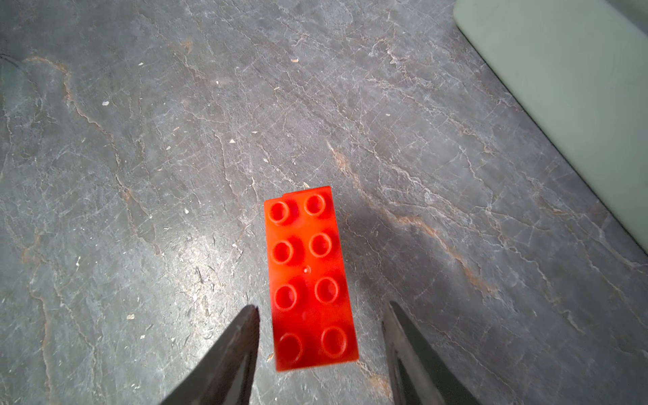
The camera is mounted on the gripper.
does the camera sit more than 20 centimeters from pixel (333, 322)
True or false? false
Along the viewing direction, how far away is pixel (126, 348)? around 17.9 centimeters
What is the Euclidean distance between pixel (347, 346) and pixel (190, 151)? around 22.3 centimeters
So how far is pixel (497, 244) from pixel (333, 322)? around 16.7 centimeters
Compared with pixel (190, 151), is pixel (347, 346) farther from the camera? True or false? false
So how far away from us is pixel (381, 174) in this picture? around 20.5 centimeters
